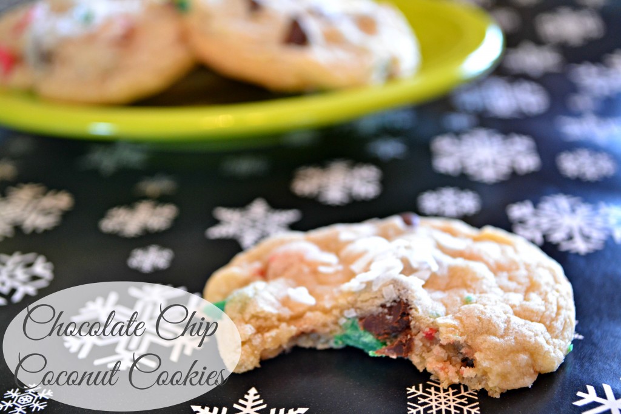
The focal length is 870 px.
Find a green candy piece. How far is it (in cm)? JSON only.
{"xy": [358, 338], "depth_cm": 17.4}
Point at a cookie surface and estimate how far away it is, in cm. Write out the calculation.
Location: (406, 298)
Edge pixels: (209, 281), (574, 313)
Size in the image = √((574 − 209)² + (313 − 281)²) = 366 px
Physical size ≈ 7.3 cm
Depth = focal length × physical size / size in the image = 870 × 7.3 / 366 = 17.4 cm
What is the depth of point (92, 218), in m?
0.222
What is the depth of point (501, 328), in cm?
16.4
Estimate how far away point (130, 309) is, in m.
0.184
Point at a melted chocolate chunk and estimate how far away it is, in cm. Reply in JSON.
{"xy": [388, 321], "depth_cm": 17.1}
